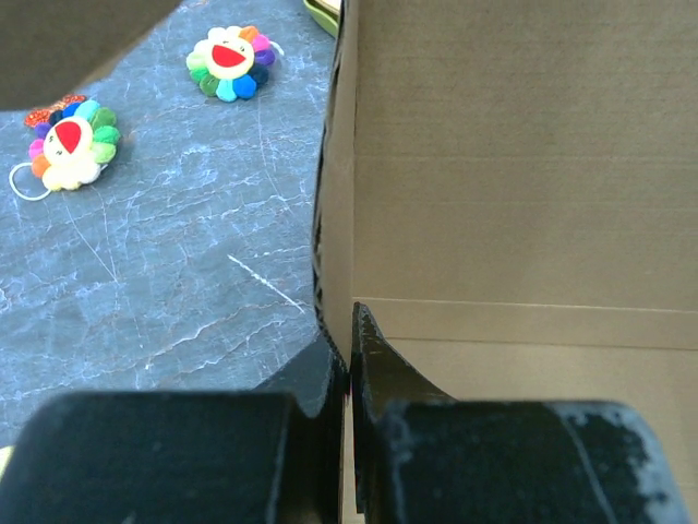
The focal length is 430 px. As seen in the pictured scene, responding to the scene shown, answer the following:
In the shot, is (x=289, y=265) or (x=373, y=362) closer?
(x=373, y=362)

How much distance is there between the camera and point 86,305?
0.914 ft

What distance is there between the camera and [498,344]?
26.1 centimetres

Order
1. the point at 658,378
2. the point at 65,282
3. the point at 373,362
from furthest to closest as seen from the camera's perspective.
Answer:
1. the point at 65,282
2. the point at 658,378
3. the point at 373,362

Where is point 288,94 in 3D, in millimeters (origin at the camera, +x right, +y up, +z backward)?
(-55, 141, -355)

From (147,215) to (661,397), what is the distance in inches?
13.98

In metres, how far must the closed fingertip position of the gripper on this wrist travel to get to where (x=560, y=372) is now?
0.174

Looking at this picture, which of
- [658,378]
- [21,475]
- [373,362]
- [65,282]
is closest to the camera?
[21,475]

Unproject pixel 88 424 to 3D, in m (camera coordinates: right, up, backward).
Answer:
(-0.020, -0.012, -0.032)

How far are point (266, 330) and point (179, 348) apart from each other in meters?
0.056

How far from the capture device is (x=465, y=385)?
0.252 meters

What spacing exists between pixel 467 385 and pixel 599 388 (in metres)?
0.082

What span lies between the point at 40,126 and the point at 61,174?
0.164ft

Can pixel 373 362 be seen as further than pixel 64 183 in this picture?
No

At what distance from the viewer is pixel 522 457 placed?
3.1cm

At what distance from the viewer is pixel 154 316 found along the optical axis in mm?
277

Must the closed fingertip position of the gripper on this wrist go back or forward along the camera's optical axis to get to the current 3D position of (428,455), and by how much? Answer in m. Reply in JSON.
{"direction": "back", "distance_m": 0.118}

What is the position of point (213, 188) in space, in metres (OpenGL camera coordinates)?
(-0.105, 0.056, -0.317)

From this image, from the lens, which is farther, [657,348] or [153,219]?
[153,219]

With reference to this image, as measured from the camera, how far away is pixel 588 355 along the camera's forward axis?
0.263 metres

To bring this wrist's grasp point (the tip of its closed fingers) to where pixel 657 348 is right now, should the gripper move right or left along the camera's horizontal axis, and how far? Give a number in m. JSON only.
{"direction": "right", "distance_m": 0.190}

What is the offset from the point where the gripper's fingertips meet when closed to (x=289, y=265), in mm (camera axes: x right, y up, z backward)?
(-43, 17, -145)

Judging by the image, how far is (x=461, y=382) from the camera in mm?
253

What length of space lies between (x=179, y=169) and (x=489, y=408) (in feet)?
1.092

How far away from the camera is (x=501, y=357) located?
259mm

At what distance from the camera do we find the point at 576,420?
1.28 inches
